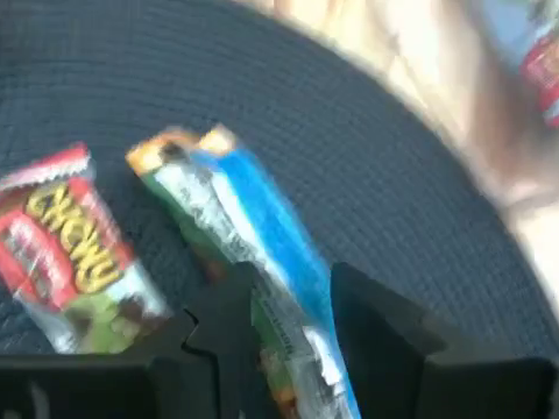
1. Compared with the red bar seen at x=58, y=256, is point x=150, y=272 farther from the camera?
Yes.
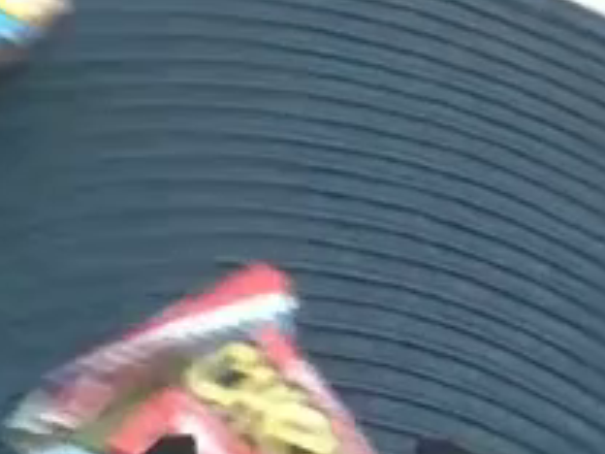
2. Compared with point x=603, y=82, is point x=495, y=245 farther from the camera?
No.
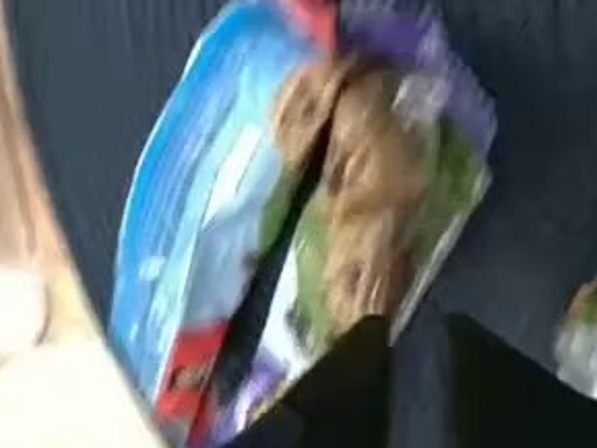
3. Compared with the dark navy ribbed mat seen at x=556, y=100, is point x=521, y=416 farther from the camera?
No.
